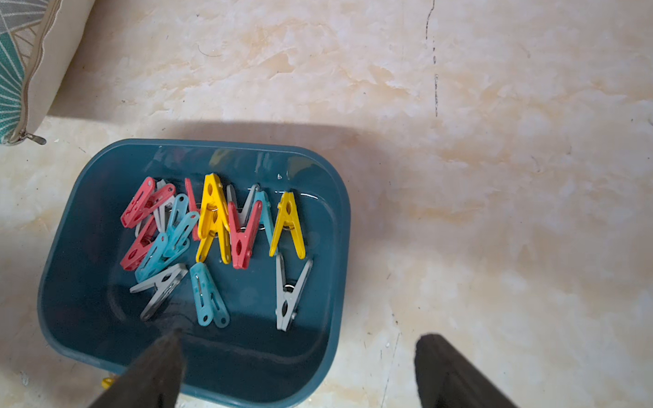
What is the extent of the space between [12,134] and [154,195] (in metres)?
0.128

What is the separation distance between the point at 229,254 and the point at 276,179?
76 mm

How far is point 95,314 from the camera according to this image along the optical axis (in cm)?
26.0

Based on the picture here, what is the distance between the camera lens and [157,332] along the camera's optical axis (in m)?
0.268

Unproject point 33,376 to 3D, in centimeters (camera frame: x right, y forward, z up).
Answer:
(-28.6, 27.9, -15.8)

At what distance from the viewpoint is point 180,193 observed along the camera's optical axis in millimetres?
299

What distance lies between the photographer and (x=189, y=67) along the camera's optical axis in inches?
13.84

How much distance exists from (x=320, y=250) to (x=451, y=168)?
5.14 inches

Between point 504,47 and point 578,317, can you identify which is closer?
point 578,317

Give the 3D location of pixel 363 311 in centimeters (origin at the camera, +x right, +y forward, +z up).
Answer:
(2.8, 25.7, -7.9)

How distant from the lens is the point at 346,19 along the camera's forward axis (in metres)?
0.336

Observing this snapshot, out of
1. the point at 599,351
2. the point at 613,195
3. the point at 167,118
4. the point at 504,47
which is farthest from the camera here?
the point at 167,118

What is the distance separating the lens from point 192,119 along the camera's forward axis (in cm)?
33.1

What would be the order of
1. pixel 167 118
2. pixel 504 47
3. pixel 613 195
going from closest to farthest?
pixel 613 195 < pixel 504 47 < pixel 167 118

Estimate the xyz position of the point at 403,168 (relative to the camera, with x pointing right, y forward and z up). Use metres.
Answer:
(0.067, 0.284, 0.030)

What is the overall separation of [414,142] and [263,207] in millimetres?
148

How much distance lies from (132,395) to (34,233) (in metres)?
0.389

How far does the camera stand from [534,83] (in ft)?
0.950

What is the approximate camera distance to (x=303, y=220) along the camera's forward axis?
27.8 centimetres

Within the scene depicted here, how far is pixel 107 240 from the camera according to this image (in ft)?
0.928

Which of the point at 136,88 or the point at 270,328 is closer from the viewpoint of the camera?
the point at 270,328

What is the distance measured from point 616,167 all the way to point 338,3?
290mm

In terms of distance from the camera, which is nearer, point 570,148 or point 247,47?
point 570,148
